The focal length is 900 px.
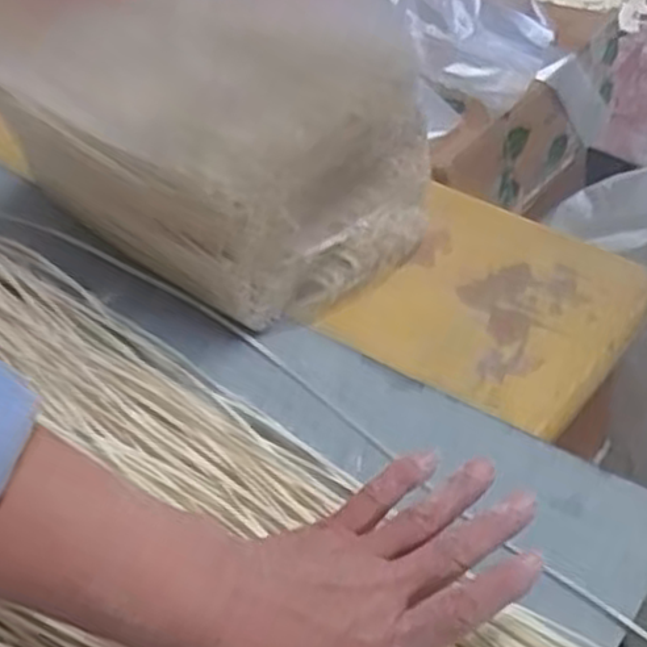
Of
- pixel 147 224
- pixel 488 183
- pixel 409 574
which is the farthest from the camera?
pixel 488 183

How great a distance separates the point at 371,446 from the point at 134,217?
0.771ft

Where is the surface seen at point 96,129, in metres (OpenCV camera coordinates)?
(-0.149, -0.129, 0.605)

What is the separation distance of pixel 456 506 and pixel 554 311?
0.223 meters

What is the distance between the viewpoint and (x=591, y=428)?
2.071 feet

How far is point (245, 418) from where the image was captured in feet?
1.851

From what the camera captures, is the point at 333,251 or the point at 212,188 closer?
the point at 212,188

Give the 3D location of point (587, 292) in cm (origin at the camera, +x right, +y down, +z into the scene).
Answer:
(18.4, -2.2, 61.5)

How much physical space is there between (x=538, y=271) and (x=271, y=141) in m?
0.215

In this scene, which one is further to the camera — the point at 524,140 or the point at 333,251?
the point at 524,140

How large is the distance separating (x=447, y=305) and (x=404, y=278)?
42 mm

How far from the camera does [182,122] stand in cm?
58.7

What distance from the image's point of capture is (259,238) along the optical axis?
0.576 m

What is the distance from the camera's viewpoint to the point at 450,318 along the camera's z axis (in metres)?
0.629

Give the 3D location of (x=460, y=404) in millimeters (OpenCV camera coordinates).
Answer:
(85, 49, 559)

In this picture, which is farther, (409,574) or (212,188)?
(212,188)

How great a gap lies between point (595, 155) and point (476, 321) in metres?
0.539

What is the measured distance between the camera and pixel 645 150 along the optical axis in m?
1.067

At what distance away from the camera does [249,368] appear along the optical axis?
60.6 centimetres

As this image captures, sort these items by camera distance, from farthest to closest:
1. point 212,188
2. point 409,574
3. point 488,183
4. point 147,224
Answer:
point 488,183
point 147,224
point 212,188
point 409,574

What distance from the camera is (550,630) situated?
441 millimetres

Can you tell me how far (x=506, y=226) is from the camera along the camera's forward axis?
2.249 feet

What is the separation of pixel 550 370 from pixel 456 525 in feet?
0.614
